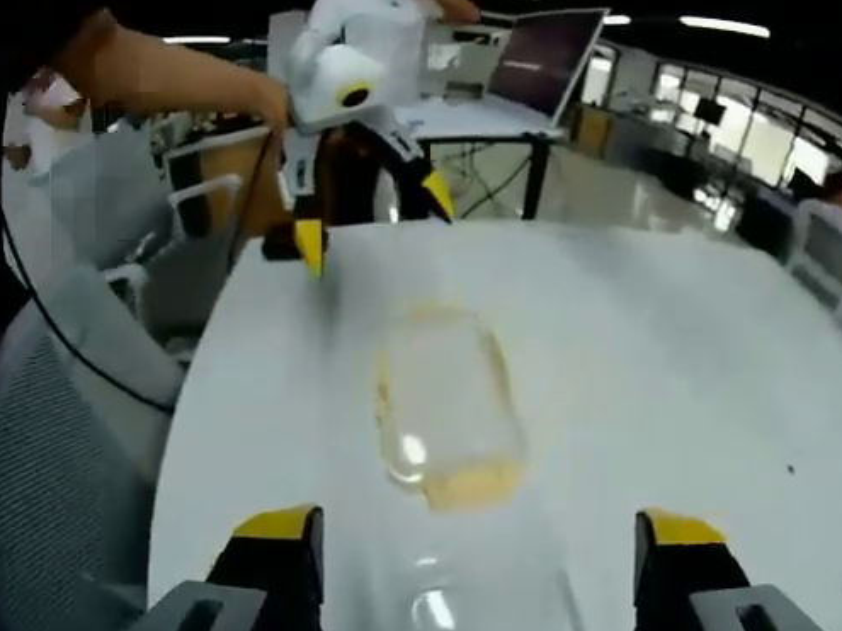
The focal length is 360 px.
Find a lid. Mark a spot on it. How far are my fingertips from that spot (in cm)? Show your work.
Where the fingertips would meet: at (501, 503), depth ≈ 12.8 cm
Lid: at (446, 402), depth ≈ 28.5 cm
Forward = object depth - fingertip depth = 28.5 - 12.8 = 15.7 cm
Right of the fingertips ≈ -3.1 cm
Down from the fingertips ≈ -1.9 cm
Distance = √(forward² + right² + down²) = √(15.7² + (-3.1)² + (-1.9)²) = 16.1 cm
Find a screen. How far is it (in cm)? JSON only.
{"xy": [551, 62], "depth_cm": 44.7}
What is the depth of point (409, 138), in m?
0.269
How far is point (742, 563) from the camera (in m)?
0.190
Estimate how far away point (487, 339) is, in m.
0.342
